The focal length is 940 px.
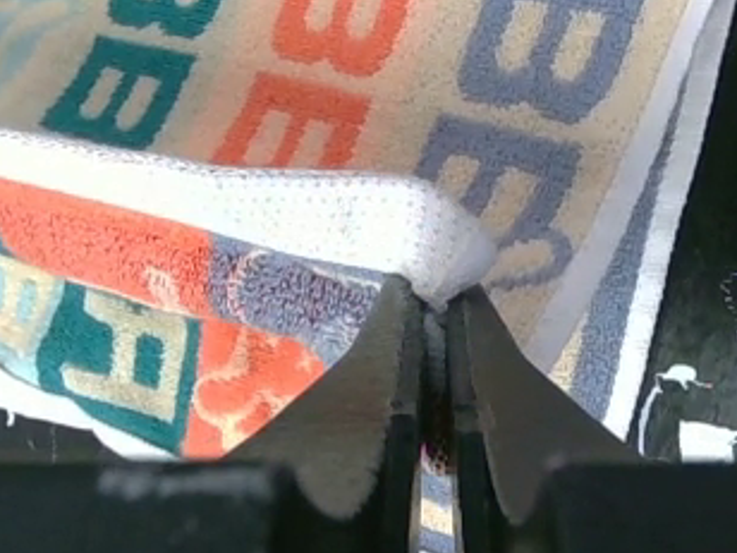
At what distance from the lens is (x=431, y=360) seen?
114 mm

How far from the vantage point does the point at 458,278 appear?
0.138 metres

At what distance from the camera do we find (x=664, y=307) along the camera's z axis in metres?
0.218

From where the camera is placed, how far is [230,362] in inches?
10.87

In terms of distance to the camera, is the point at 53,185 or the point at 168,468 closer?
the point at 168,468

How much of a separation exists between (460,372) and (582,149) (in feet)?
0.379

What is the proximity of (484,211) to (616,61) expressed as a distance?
0.148 ft

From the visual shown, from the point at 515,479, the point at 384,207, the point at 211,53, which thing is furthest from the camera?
the point at 211,53

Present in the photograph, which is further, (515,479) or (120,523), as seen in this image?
(515,479)

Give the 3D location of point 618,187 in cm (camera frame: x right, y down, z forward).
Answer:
(5.5, -1.9, 20.3)

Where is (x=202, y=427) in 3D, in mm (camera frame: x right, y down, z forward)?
(-48, 43, 285)

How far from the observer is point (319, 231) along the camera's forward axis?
15.0cm

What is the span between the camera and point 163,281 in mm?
186

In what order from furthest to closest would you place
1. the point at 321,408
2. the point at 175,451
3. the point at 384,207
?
1. the point at 175,451
2. the point at 384,207
3. the point at 321,408

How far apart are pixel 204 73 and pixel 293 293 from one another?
0.381 feet

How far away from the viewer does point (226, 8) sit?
0.260 meters

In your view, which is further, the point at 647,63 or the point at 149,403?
the point at 149,403

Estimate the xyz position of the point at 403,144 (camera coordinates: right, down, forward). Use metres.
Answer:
(0.009, -0.032, 0.225)

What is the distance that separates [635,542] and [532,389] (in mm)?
66

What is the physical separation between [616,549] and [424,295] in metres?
0.104

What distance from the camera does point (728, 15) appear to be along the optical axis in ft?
0.638

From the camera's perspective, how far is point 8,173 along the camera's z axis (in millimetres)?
190
